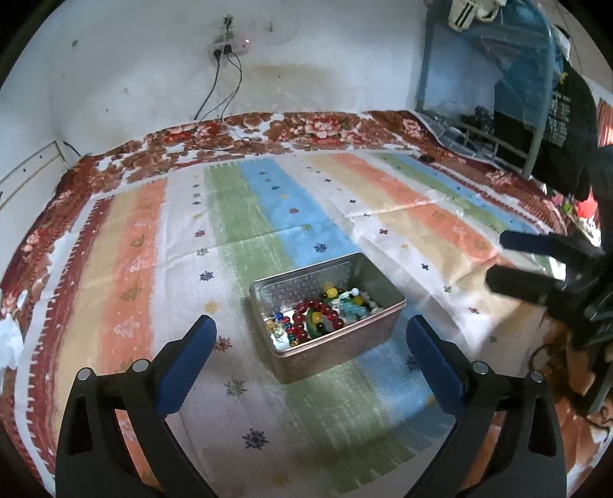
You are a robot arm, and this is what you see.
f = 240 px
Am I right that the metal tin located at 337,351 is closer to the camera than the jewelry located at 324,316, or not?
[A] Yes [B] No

A

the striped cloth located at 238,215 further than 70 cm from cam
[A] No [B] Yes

A

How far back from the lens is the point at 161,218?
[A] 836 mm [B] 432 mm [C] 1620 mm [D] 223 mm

B

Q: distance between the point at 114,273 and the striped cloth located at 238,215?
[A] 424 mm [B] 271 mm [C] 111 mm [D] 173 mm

B

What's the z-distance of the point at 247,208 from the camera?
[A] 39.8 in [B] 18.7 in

B

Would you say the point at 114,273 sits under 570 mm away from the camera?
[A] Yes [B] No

A

